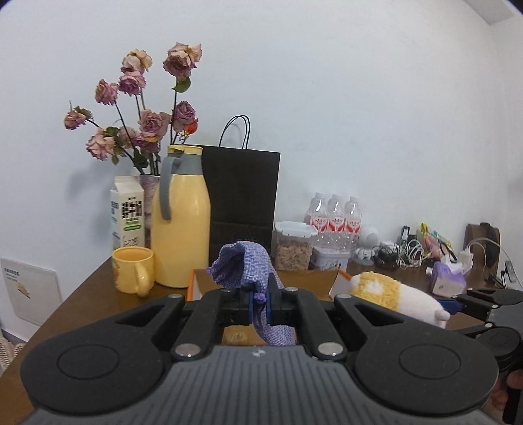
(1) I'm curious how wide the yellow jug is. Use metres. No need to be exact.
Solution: I'd estimate 0.13 m.
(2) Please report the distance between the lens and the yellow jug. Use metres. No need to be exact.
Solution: I'd estimate 0.49 m.
